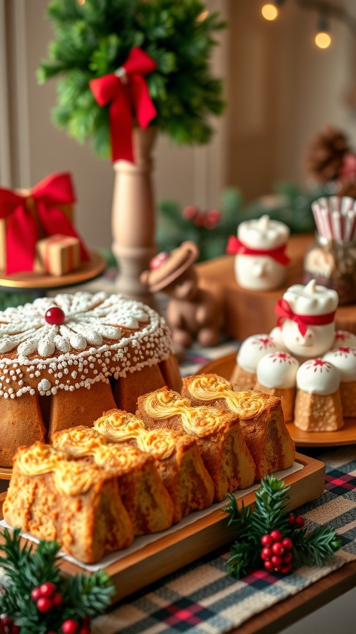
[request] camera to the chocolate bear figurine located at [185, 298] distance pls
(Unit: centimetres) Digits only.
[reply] 142.2
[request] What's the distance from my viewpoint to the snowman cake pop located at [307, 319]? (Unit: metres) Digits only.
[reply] 1.226
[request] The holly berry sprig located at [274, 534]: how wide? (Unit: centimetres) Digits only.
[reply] 9.1
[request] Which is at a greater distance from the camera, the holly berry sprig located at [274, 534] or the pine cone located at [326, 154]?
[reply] pine cone
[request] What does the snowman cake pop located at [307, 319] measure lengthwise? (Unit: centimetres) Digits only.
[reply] 7.5
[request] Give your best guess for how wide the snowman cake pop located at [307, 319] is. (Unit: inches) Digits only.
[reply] 2.1
